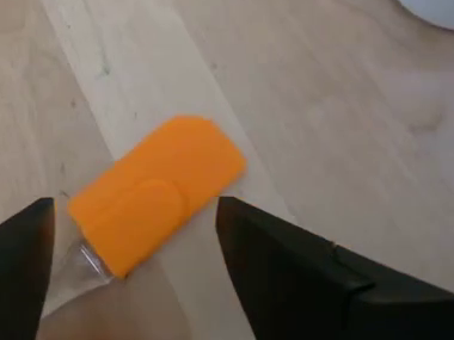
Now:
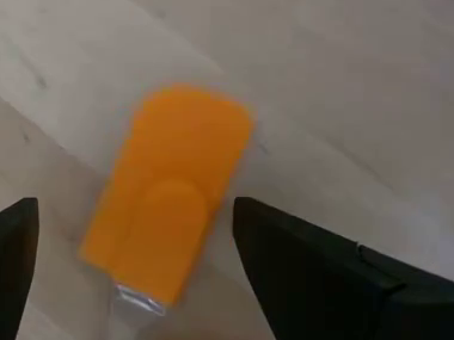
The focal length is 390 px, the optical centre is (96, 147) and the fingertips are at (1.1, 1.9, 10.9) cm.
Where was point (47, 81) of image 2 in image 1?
[110, 71]
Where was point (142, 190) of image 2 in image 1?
[138, 182]
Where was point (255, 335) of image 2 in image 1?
[166, 335]
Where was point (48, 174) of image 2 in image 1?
[74, 138]
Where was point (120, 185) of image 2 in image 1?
[120, 171]
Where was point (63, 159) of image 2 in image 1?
[92, 133]
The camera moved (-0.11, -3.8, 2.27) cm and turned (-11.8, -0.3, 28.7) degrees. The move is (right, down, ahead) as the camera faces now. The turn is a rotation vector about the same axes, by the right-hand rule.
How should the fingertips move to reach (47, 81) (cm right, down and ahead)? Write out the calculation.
In image 1: (110, 71)
Lens distortion: small
Corrected for the turn = (110, 71) rotated by (11.8, 0.3, -28.7) degrees = (52, -11)
Parallax in y = -11 - 81 = -92 px
Pixels from centre = -11 - 147 = -158 px
Depth = (focal length × move down - pixels from centre × move ahead) / parallax = (390 × (-3.8) - (-158) × 2.27) / (-92) = (-1482 - (-358.66)) / (-92) = -1123.34 / (-92) = 12.2 cm
Right of the camera = (x - centre x) × depth / focal length = (47 - 96) × 12.2 / 390 = -1.5 cm
Down from the camera = (y - centre y) × depth / focal length = (81 - 147) × 12.2 / 390 = -2.1 cm
Offset = (right, down, depth) - fingertips = (-1.5, -2.1, 12.2) - (1.1, 1.9, 10.9) = (-2.6, -4.0, 1.3) cm
Between the fingers? no
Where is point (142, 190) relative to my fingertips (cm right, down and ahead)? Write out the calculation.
In image 1: (138, 182)
Lens distortion: small
Corrected for the turn = (138, 182) rotated by (11.8, 0.3, -28.7) degrees = (132, 79)
Parallax in y = 79 - 190 = -111 px
Pixels from centre = 79 - 147 = -68 px
Depth = (focal length × move down - pixels from centre × move ahead) / parallax = (390 × (-3.8) - (-68) × 2.27) / (-111) = (-1482 - (-154.36)) / (-111) = -1327.64 / (-111) = 12.0 cm
Right of the camera = (x - centre x) × depth / focal length = (142 - 96) × 12.0 / 390 = 1.4 cm
Down from the camera = (y - centre y) × depth / focal length = (190 - 147) × 12.0 / 390 = 1.3 cm
Offset = (right, down, depth) - fingertips = (1.4, 1.3, 12.0) - (1.1, 1.9, 10.9) = (0.3, -0.6, 1.1) cm
Between the fingers? maybe
